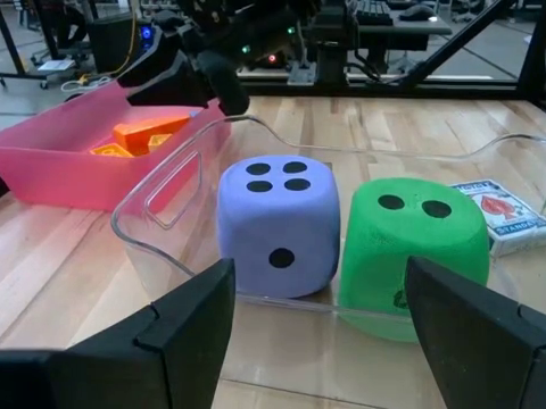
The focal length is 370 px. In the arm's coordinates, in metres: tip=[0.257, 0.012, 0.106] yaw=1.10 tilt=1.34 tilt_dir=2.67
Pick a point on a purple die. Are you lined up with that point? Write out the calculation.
Purple die: pixel (278, 211)
Where the gripper would land, going straight down: below the picture
Offset right in the picture ≈ -0.018 m
Offset up in the picture ≈ 0.111 m
Picture right, in the arm's axes = (cos(yaw), sin(yaw)) = (cos(1.10), sin(1.10)) = (0.454, 0.891)
Picture up, in the arm's axes = (-sin(yaw), cos(yaw)) = (-0.891, 0.454)
Move = offset right × picture right + offset up × picture up = -0.018 × (0.454, 0.891) + 0.111 × (-0.891, 0.454) = (-0.107, 0.034) m
New position = tip + move = (0.257, 0.012) + (-0.107, 0.034) = (0.150, 0.046) m
Distance to move = √((-0.107)² + 0.034²) = 0.112 m
Lined up (within 0.02 m)? 0.112 ≥ 0.02, so no
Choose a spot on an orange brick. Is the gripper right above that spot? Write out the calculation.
Orange brick: pixel (133, 134)
Where the gripper would land, going straight down: below the picture
Offset right in the picture ≈ -0.211 m
Offset up in the picture ≈ 0.359 m
Picture right, in the arm's axes = (cos(yaw), sin(yaw)) = (cos(1.10), sin(1.10)) = (0.454, 0.891)
Picture up, in the arm's axes = (-sin(yaw), cos(yaw)) = (-0.891, 0.454)
Move = offset right × picture right + offset up × picture up = -0.211 × (0.454, 0.891) + 0.359 × (-0.891, 0.454) = (-0.416, -0.025) m
New position = tip + move = (0.257, 0.012) + (-0.416, -0.025) = (-0.159, -0.013) m
Distance to move = √((-0.416)² + (-0.025)²) = 0.417 m
Lined up (within 0.02 m)? 0.417 ≥ 0.02, so no
